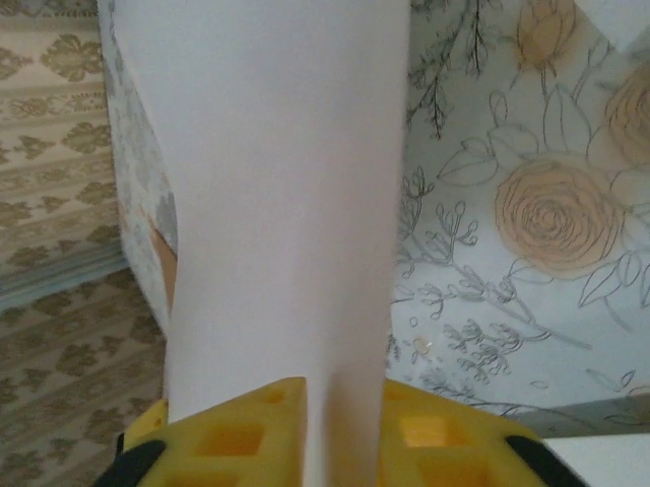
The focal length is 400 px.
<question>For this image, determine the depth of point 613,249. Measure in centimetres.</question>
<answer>approximately 11.7 centimetres</answer>
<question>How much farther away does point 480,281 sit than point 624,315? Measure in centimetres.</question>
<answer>approximately 3.7 centimetres</answer>
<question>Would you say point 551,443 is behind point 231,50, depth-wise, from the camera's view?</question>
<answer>no</answer>
